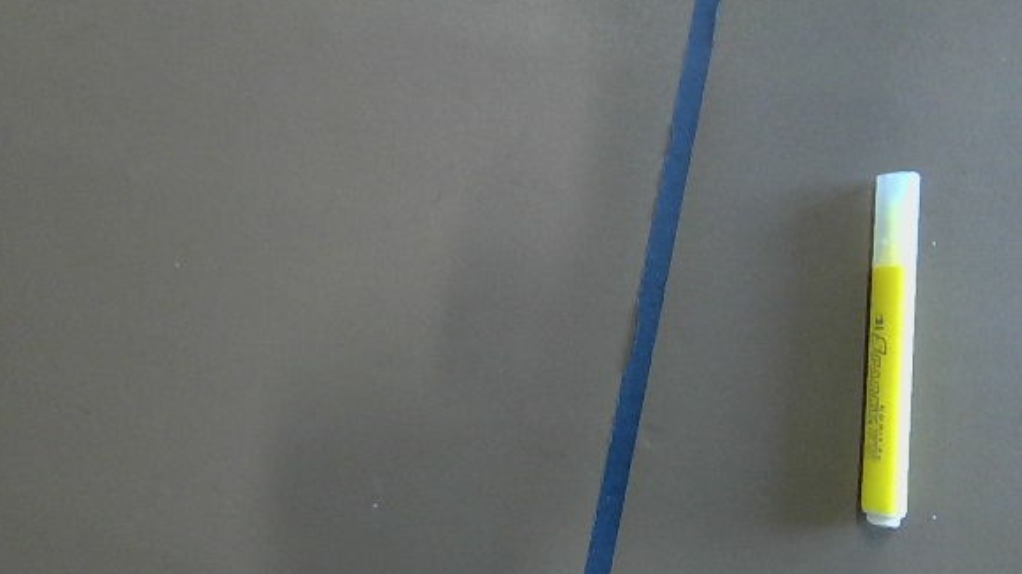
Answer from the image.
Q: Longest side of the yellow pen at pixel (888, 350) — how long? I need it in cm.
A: 13.4cm
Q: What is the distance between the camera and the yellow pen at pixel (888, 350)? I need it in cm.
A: 30.8cm
